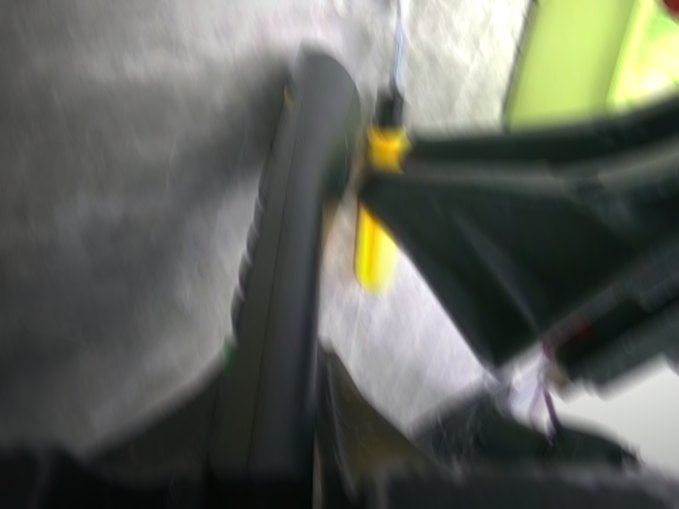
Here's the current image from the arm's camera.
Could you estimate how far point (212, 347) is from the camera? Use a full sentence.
The camera is separated from point (212, 347) by 0.222 meters.

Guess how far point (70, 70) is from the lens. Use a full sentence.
Point (70, 70) appears at a camera distance of 0.149 meters.

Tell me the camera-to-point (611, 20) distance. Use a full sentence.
The range from the camera to point (611, 20) is 0.368 meters.

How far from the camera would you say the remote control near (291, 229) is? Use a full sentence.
From the lens, the remote control near (291, 229) is about 0.116 meters away.

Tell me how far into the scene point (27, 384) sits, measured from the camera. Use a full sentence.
From the viewpoint of this photo, point (27, 384) is 0.159 meters away.

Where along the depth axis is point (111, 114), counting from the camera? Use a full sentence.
Point (111, 114) is at a depth of 0.162 meters.

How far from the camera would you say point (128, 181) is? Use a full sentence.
From where the picture was taken, point (128, 181) is about 0.172 meters away.

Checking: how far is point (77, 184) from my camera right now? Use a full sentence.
Point (77, 184) lies at roughly 0.158 meters from the camera.

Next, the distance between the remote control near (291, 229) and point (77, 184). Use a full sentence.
A straight line from the remote control near (291, 229) to point (77, 184) would be 0.079 meters long.

